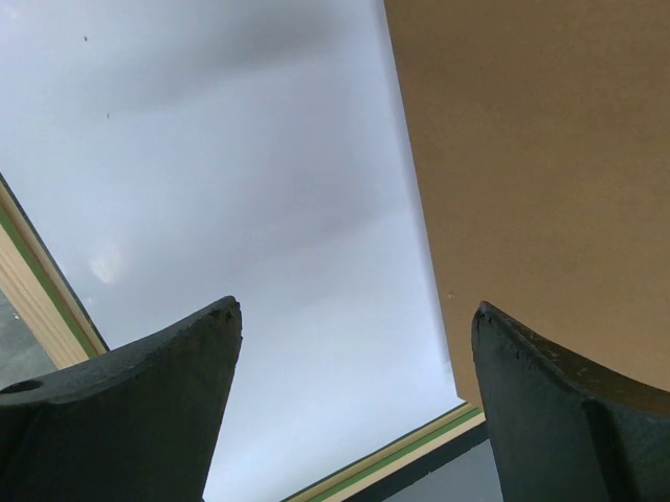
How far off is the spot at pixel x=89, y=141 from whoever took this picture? Around 8.9 in
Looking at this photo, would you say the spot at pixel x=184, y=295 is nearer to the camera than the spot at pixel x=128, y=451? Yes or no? No
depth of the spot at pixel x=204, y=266 Around 10.9 in
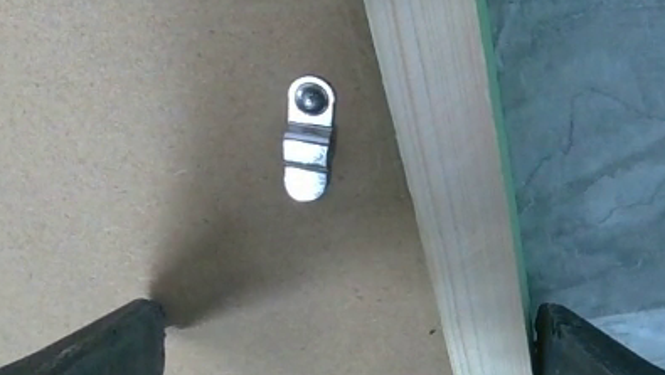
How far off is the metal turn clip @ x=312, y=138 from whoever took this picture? Around 5.3 in
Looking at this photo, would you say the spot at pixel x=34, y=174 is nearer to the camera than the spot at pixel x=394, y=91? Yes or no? No
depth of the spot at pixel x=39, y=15 Around 5.2 in
